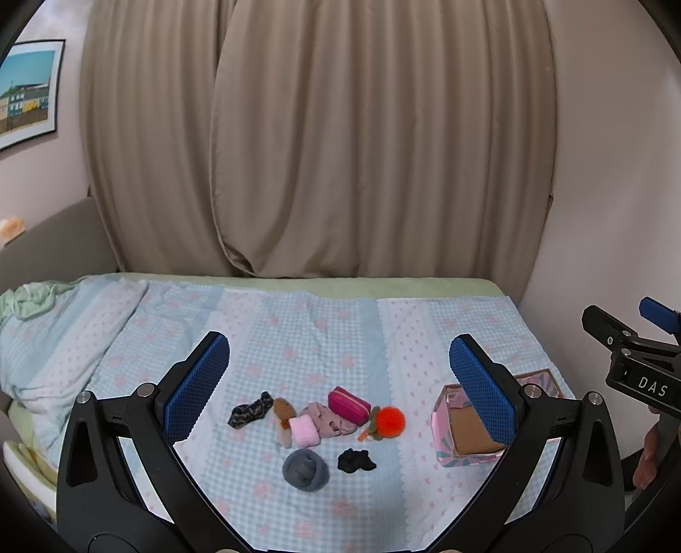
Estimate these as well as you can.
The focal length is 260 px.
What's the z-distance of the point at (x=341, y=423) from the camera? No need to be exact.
roughly 21 inches

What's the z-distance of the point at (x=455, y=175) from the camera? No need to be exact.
roughly 33 inches

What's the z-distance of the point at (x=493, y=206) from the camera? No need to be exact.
roughly 35 inches

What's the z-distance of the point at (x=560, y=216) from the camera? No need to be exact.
roughly 28 inches

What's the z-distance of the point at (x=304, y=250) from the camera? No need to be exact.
roughly 36 inches

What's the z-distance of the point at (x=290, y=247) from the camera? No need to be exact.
roughly 36 inches

